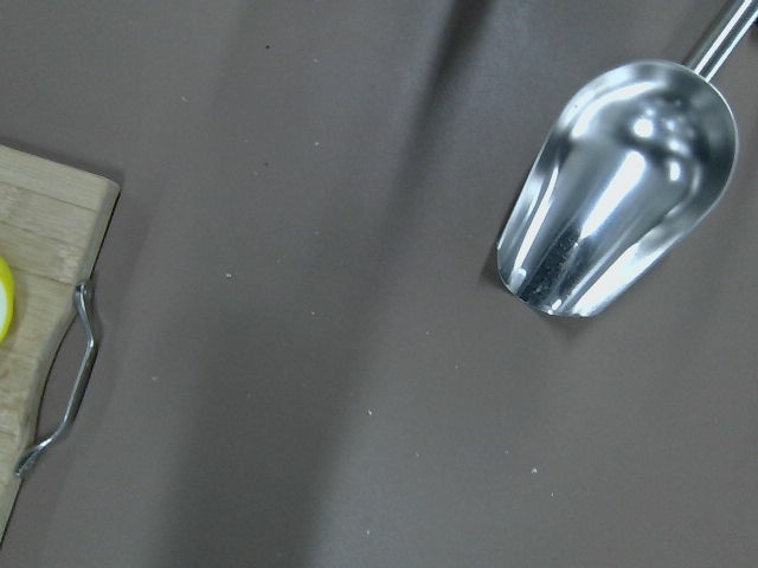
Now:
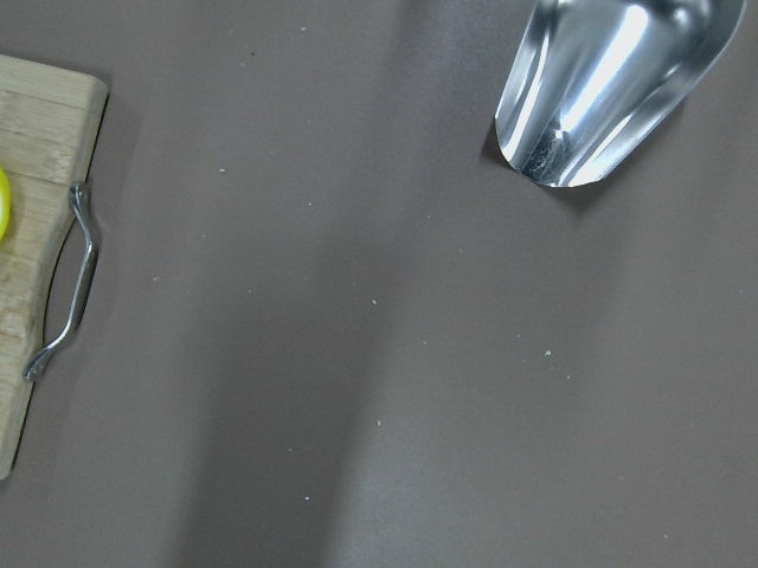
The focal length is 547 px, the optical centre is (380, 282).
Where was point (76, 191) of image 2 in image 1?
[81, 289]
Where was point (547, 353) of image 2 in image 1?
[534, 470]
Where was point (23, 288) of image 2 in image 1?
[20, 385]
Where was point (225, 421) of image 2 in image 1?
[217, 525]
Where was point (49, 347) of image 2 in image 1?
[42, 444]
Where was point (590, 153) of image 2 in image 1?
[583, 287]
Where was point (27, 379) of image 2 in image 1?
[18, 475]
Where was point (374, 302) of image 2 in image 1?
[371, 413]
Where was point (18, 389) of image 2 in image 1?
[8, 486]
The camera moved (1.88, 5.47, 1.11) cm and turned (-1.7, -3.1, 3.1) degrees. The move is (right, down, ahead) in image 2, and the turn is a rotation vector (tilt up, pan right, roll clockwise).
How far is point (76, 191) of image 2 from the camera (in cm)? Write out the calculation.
Same point in image 1: (81, 289)
Lens distortion: small
Corrected for the turn = (81, 289) rotated by (1.7, 3.1, -3.1) degrees = (119, 288)
Disparity in y = 288 - 191 = 97 px
Pixels from centre = 288 - 282 = 6 px
Depth = (focal length × move down - pixels from centre × move ahead) / disparity = (547 × 5.47 - 6 × 1.11) / 97 = (2992.09 - 6.66) / 97 = 2985.43 / 97 = 30.8 cm
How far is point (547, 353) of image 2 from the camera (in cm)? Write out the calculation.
Same point in image 1: (534, 470)
Lens distortion: small
Corrected for the turn = (534, 470) rotated by (1.7, 3.1, -3.1) degrees = (574, 446)
Disparity in y = 446 - 353 = 93 px
Pixels from centre = 446 - 282 = 164 px
Depth = (focal length × move down - pixels from centre × move ahead) / disparity = (547 × 5.47 - 164 × 1.11) / 93 = (2992.09 - 182.04) / 93 = 2810.05 / 93 = 30.2 cm
